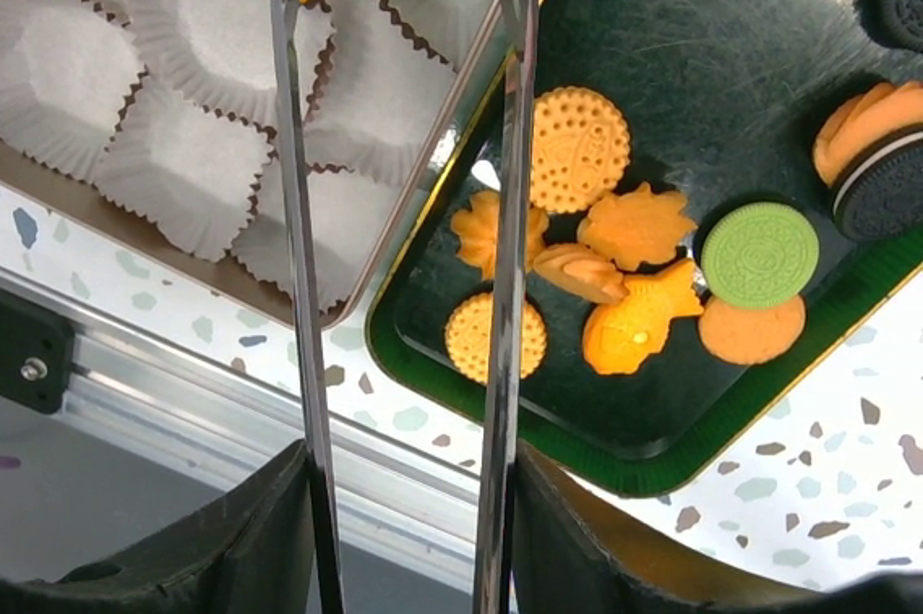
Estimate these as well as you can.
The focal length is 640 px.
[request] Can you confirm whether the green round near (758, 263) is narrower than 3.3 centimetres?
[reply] no
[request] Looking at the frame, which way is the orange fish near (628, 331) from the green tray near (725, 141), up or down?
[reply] down
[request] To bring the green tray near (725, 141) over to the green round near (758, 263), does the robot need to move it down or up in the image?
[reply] down
